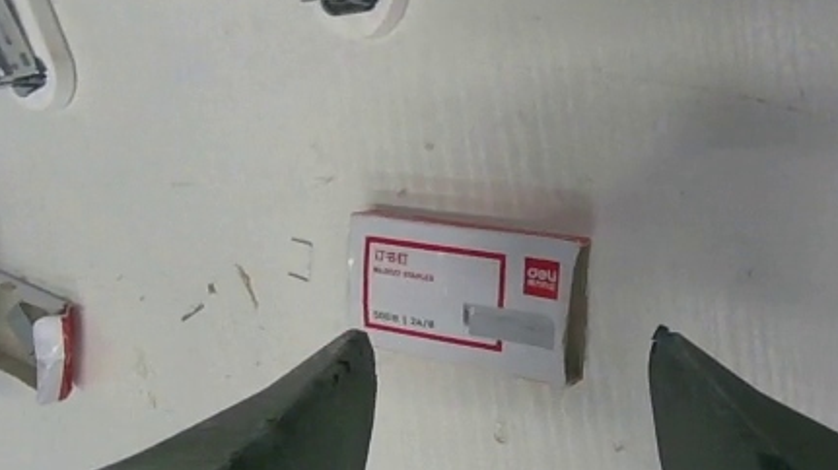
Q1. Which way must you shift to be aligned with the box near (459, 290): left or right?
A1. Left

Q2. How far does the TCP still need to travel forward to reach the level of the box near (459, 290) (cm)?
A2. Approx. 4.1cm

